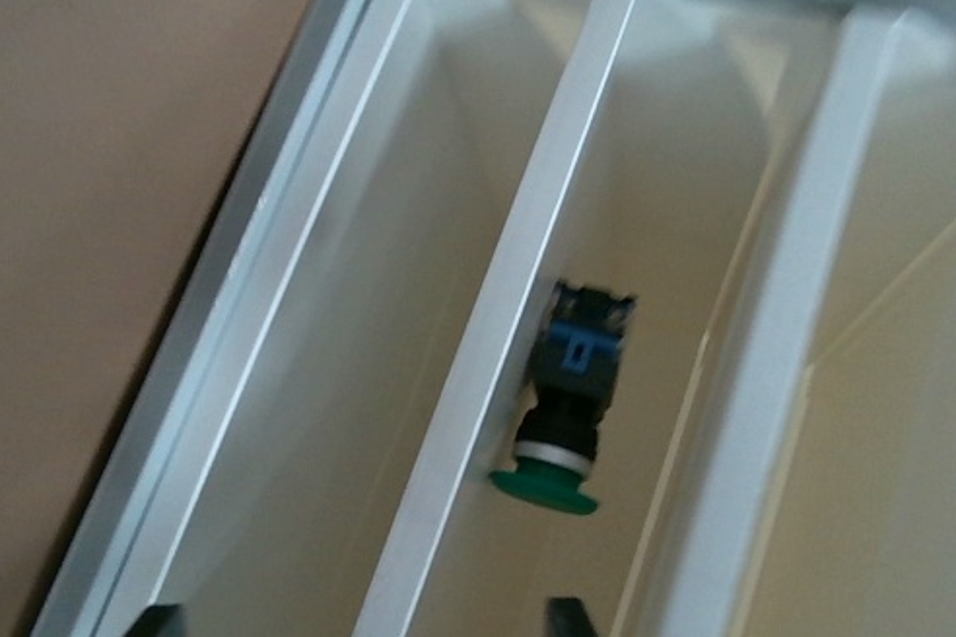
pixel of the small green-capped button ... (570, 406)
